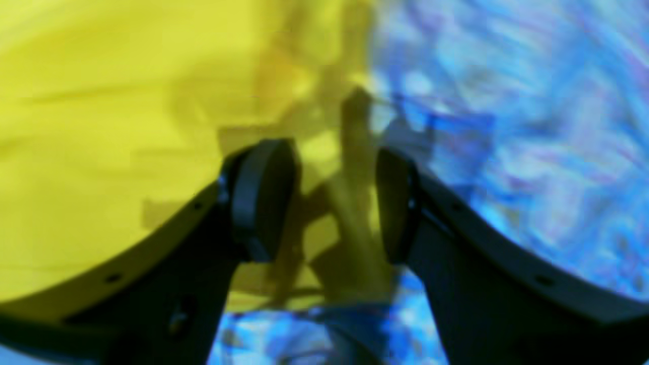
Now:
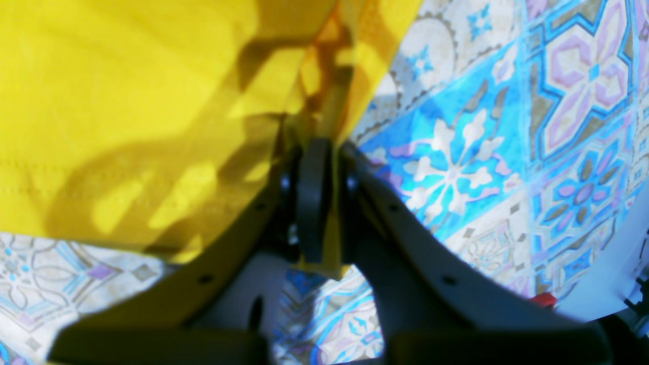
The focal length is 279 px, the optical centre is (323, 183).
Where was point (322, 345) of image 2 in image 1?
out of view
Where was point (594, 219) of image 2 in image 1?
out of view
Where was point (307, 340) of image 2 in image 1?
out of view
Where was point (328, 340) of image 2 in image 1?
out of view
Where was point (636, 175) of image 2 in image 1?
out of view
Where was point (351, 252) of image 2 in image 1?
on the gripper
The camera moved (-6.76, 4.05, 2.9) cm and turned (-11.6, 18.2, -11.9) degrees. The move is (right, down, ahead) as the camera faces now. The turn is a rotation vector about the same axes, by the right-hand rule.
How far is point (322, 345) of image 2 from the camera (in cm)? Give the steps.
In image 1: out of view, so can't triangulate
Depth ≈ 18.3 cm
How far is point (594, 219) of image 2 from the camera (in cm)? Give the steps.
In image 1: out of view, so can't triangulate
Depth ≈ 20.7 cm
